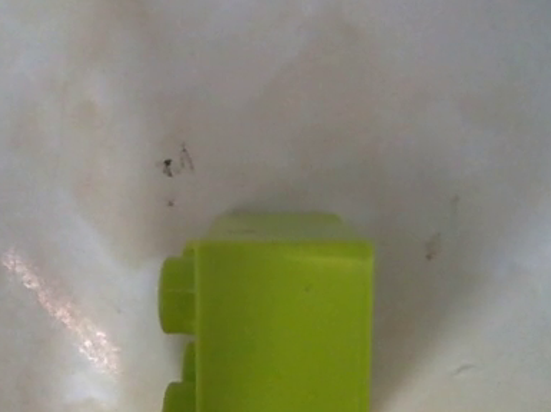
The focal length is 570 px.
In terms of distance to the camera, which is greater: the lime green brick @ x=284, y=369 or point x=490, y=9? It's point x=490, y=9.
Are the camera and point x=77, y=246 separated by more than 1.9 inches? yes
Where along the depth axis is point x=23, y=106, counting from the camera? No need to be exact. It's 4 inches away.
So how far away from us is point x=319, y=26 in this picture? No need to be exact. Approximately 4 inches.
